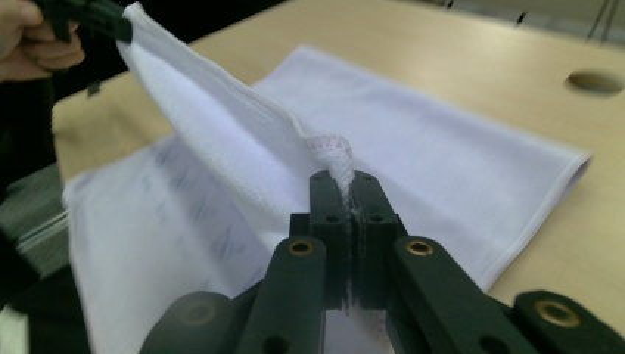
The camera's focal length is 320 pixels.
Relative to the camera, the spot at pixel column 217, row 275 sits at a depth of twenty-six centimetres.
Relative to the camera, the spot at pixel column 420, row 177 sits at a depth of twenty-nine centimetres.
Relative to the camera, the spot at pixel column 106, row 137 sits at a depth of forty-two centimetres.
